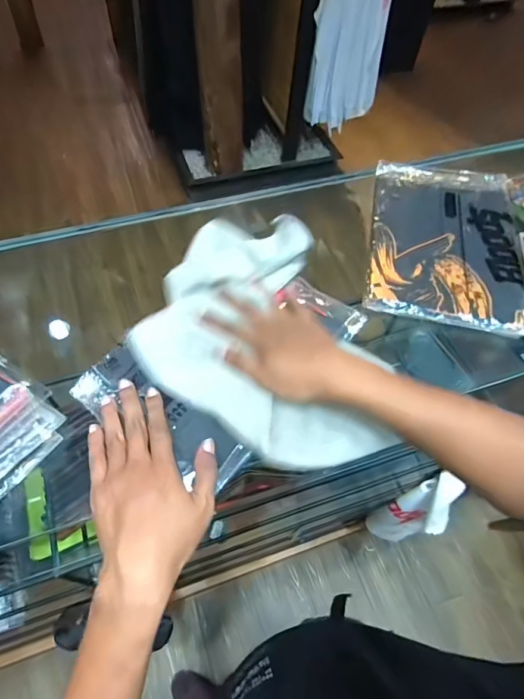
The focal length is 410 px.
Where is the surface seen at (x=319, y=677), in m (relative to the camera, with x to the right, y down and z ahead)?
(0.047, 0.270, 0.327)

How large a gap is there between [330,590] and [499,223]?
1223mm

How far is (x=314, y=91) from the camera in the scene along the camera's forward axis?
221.4 centimetres

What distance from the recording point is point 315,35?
6.740 ft

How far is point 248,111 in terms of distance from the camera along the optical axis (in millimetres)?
2433

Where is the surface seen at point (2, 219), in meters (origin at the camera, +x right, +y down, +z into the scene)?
(-1.344, -0.665, 2.082)

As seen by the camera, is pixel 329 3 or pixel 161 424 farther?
pixel 329 3

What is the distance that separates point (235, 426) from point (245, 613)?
46.51 inches

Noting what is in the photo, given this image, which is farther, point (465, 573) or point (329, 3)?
point (329, 3)

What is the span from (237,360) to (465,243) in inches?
14.67

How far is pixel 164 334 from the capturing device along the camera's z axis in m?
0.455

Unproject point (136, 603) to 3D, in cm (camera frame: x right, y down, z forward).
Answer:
(-9.7, 19.5, 29.9)

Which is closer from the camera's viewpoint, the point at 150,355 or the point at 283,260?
the point at 150,355

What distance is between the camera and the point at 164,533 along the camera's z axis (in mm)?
327

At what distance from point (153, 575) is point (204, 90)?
232.5cm

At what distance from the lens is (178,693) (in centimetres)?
114.7

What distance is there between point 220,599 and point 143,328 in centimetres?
119.0

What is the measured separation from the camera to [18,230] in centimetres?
204.5

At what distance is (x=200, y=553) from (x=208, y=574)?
0.109 meters

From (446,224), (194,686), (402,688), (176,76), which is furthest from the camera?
(176,76)

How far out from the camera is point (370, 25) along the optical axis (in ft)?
6.655

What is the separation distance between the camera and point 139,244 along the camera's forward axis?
7.080 ft

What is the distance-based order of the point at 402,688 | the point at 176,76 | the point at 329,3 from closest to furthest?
the point at 402,688 → the point at 329,3 → the point at 176,76
